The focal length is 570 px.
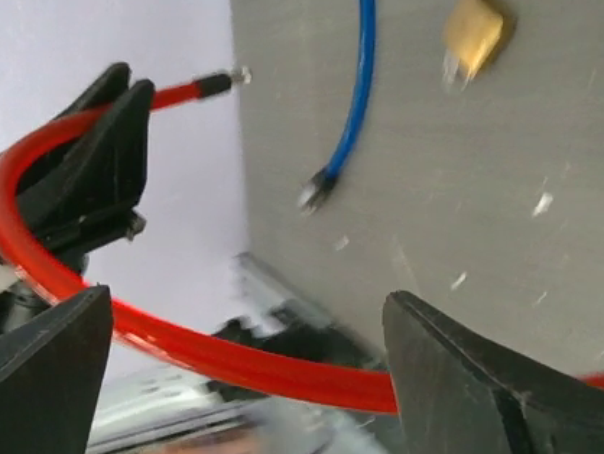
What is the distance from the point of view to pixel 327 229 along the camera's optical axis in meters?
0.656

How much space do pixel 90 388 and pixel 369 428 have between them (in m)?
0.551

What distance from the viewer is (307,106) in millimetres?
655

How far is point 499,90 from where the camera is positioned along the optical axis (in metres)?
0.389

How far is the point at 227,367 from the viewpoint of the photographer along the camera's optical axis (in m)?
0.197

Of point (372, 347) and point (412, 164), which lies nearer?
point (412, 164)

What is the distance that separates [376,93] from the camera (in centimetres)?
52.2

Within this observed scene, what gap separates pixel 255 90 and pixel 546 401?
76.0 centimetres

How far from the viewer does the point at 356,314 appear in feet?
2.049

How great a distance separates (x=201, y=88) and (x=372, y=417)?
1.333 feet

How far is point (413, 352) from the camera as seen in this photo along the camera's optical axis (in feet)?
0.403

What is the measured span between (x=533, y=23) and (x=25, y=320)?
1.230ft

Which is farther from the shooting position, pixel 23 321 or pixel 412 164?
pixel 412 164

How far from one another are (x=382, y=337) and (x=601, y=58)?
342 millimetres

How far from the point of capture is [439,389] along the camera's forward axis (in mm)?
106

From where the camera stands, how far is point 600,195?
13.12 inches

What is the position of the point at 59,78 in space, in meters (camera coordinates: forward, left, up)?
(0.813, 0.358, 0.220)

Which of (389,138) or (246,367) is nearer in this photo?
(246,367)

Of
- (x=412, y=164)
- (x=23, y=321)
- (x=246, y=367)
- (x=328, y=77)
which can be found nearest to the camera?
(x=246, y=367)

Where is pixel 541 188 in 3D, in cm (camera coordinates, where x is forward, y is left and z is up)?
(37.1, -15.0, 2.4)

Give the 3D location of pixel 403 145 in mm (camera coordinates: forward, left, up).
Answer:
(497, -87, 70)

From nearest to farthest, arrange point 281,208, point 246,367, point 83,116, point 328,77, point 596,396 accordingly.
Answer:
1. point 596,396
2. point 246,367
3. point 83,116
4. point 328,77
5. point 281,208

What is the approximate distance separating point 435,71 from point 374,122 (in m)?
0.097
